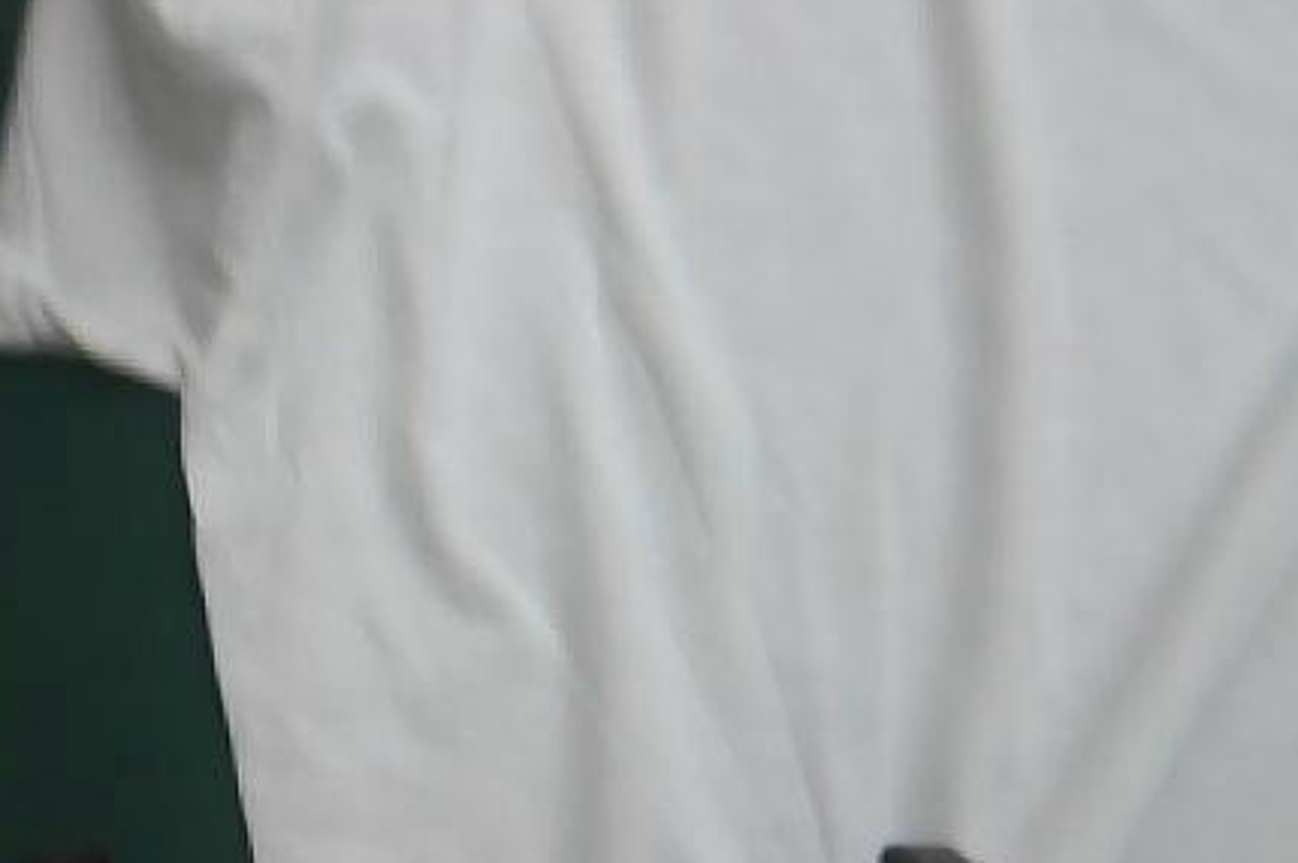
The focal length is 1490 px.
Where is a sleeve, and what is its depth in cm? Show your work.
Pixel: (116, 218)
Opposite edges: (9, 98), (272, 165)
Span in pixels = sqrt((272 - 9)**2 + (165 - 98)**2) = 271 px
Actual span ~ 7.3 cm
Distance = focal length * actual span / span in pixels = 1490 * 7.3 / 271 = 40.1 cm
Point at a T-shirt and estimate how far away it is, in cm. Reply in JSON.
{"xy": [813, 390], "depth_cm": 37.1}
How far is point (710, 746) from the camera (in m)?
0.339
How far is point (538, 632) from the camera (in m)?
0.350
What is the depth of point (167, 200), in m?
0.384
